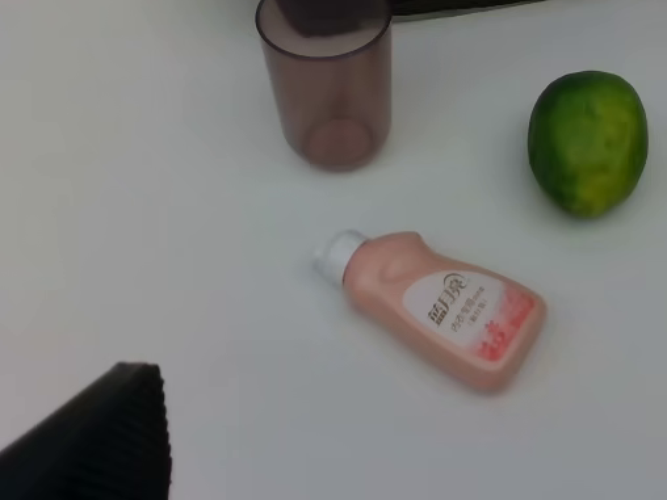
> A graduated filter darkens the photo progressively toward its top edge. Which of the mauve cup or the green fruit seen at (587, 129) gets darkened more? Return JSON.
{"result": "the mauve cup"}
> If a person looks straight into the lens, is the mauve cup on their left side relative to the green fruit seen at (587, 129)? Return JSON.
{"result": "no"}
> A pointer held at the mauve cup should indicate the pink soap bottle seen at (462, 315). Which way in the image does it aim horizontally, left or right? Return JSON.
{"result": "right"}
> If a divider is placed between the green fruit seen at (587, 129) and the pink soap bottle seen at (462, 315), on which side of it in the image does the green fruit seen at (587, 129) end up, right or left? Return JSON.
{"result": "right"}
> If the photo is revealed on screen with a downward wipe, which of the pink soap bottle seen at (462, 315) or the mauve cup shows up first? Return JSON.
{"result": "the mauve cup"}
